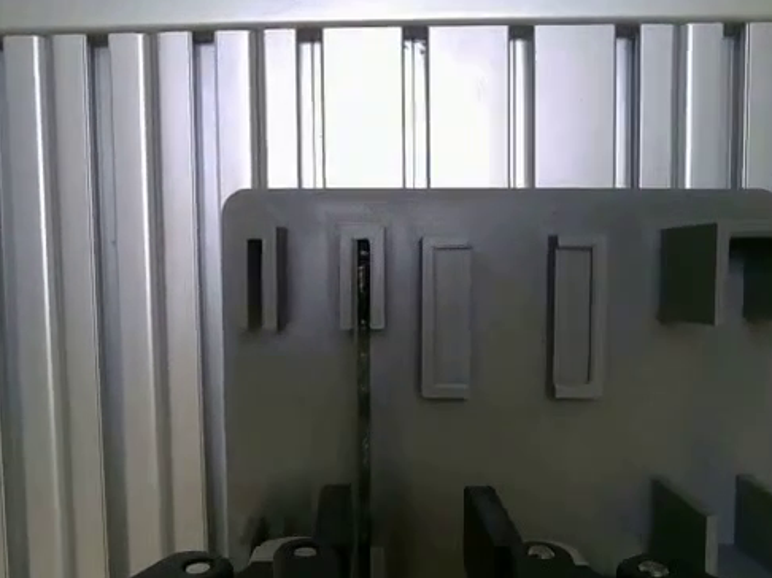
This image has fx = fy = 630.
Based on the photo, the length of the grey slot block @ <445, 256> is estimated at 6 cm.
